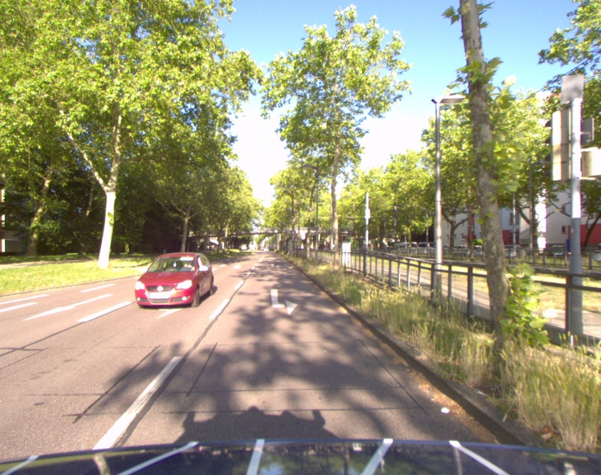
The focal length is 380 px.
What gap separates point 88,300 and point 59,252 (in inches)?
1065

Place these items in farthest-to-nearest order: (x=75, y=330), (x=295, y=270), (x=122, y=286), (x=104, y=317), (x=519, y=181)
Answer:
1. (x=295, y=270)
2. (x=122, y=286)
3. (x=104, y=317)
4. (x=75, y=330)
5. (x=519, y=181)

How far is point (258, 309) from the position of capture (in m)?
10.0

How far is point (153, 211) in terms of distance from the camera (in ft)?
170

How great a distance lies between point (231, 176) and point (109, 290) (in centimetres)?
2532

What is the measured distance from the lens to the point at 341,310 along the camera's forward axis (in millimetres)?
9193

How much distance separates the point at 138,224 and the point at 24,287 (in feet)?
136

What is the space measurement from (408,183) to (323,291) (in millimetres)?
33248

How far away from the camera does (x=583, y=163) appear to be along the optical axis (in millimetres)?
6057

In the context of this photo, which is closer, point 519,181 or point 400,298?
point 519,181

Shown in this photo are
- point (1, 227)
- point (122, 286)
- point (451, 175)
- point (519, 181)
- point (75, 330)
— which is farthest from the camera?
point (1, 227)

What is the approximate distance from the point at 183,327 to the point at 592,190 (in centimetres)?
753

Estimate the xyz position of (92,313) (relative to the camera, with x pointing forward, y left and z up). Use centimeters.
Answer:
(970, 581, -208)

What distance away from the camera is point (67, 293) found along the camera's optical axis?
13.7m

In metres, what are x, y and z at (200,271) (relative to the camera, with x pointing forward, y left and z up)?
(11.94, 3.38, -1.13)

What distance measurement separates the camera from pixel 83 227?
3738 cm

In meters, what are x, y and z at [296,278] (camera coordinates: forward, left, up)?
(18.70, 0.41, -2.07)

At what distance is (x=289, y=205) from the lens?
179 feet

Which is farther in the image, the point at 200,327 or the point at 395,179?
the point at 395,179

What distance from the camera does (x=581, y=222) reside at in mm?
5962

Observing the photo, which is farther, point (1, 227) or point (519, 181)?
point (1, 227)

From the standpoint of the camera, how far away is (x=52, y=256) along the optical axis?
3064 cm

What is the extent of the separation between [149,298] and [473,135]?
7790 millimetres
